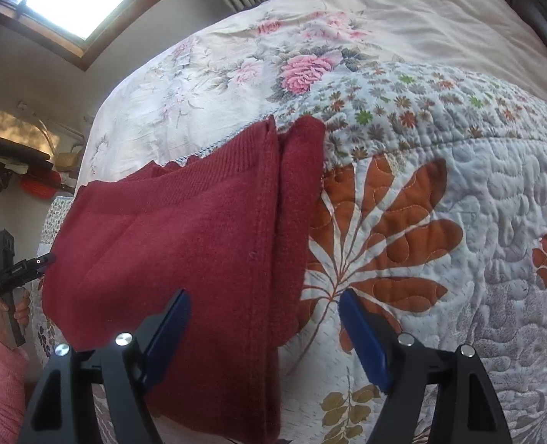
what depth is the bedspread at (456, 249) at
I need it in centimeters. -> 12.8 cm
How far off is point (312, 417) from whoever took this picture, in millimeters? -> 134 mm
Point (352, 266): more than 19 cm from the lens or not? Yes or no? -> no
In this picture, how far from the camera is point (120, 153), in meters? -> 0.722 m
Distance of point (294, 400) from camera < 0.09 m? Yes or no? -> no
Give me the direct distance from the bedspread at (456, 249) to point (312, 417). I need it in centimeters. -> 16.4 cm
